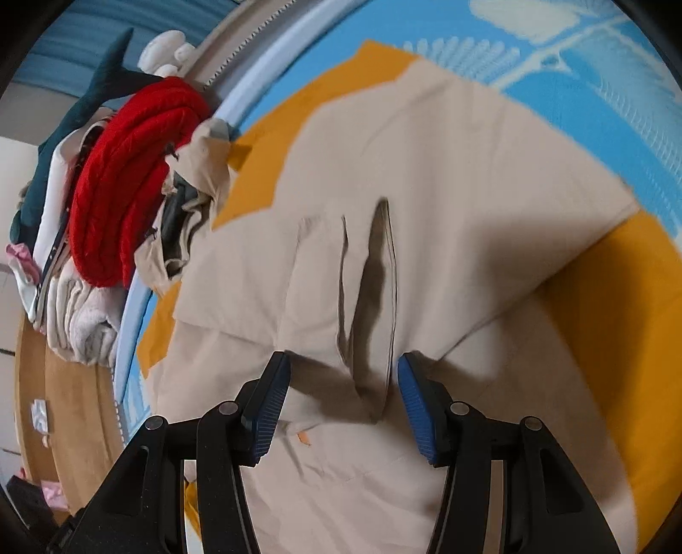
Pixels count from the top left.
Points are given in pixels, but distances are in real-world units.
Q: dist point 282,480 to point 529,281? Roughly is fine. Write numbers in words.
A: twenty-one centimetres
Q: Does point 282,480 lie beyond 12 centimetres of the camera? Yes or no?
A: yes
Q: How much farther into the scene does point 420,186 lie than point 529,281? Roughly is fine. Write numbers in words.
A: two centimetres
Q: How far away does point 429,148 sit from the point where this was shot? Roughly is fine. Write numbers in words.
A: eleven centimetres
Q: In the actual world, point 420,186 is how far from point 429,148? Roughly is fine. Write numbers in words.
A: two centimetres
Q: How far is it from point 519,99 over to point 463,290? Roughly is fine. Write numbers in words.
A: fourteen centimetres
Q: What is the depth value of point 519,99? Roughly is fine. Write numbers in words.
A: eleven centimetres
